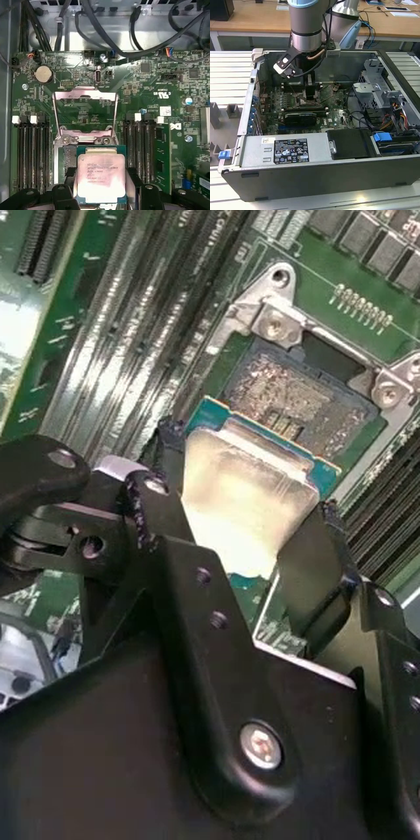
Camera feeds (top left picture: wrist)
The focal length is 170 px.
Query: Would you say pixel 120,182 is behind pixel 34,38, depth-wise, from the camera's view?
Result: no
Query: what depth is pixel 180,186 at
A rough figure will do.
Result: 0.21 m
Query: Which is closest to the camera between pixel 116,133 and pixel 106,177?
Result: pixel 106,177
